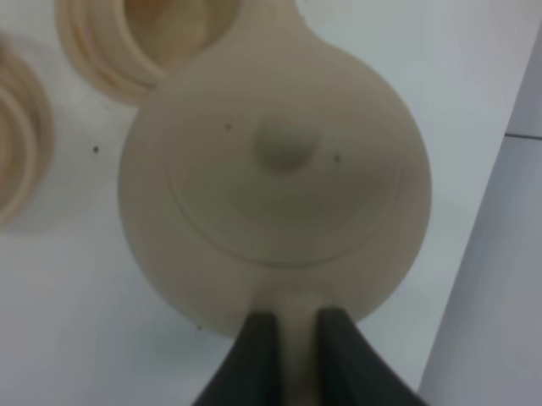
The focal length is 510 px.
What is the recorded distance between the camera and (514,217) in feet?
1.385

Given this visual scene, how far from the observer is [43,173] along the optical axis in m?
0.217

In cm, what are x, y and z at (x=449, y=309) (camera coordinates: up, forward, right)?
(-9.4, 46.4, 15.7)

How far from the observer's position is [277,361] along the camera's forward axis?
10.2cm

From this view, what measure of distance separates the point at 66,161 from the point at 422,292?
10.75 inches

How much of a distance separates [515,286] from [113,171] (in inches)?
13.40

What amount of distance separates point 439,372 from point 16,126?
1.381ft

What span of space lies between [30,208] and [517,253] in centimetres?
36.5

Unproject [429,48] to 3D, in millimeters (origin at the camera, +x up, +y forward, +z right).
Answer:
(101, 339, 102)

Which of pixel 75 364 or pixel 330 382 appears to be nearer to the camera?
pixel 330 382

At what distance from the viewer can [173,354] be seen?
0.271 meters

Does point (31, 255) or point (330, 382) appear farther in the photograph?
point (31, 255)

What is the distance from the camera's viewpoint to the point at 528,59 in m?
0.409

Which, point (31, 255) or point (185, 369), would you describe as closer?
point (31, 255)

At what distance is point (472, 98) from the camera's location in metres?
0.374

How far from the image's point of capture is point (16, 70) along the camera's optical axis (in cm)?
20.2

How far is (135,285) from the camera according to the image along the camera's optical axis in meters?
0.252

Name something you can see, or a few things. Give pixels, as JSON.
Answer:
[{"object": "brown teapot", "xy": [280, 169]}, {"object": "lid", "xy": [254, 208]}]
